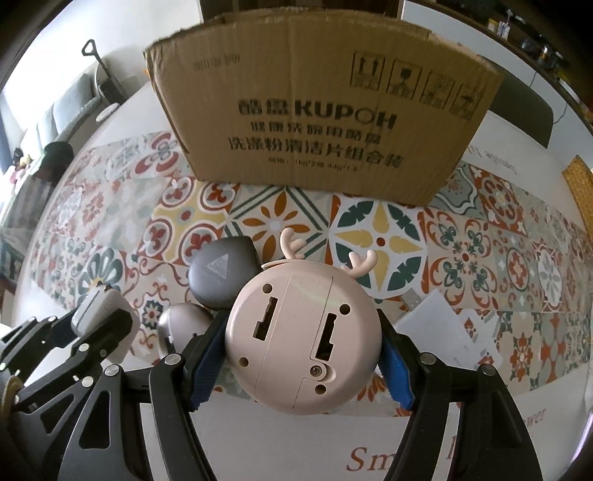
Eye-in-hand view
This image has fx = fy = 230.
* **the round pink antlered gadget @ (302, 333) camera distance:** 3.4 inches
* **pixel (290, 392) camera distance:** 3.1 inches
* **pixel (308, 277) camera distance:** 3.6 inches
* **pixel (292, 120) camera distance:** 5.1 inches
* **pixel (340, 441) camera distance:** 4.8 inches
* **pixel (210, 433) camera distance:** 4.8 inches
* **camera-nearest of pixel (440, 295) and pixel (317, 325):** pixel (317, 325)
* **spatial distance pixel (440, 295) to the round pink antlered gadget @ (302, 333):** 4.8 inches
